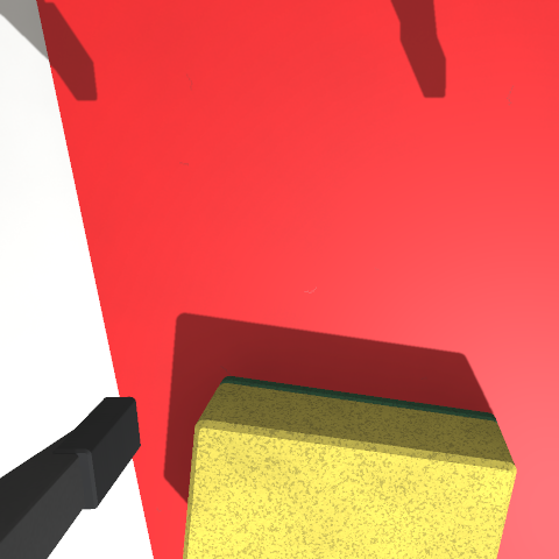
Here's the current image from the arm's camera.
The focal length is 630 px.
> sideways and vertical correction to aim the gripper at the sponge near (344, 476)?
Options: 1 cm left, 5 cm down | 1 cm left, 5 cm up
1 cm left, 5 cm down
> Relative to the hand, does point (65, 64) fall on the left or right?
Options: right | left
left
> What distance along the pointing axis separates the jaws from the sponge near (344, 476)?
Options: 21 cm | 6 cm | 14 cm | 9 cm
6 cm
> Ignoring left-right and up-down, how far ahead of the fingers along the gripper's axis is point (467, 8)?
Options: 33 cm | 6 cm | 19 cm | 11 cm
11 cm
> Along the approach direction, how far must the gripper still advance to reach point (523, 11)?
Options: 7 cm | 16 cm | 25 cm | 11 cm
11 cm
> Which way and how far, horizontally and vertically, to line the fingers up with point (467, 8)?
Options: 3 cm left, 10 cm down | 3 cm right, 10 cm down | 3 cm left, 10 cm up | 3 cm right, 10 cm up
3 cm right, 10 cm up
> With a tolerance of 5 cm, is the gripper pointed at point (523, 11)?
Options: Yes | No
No
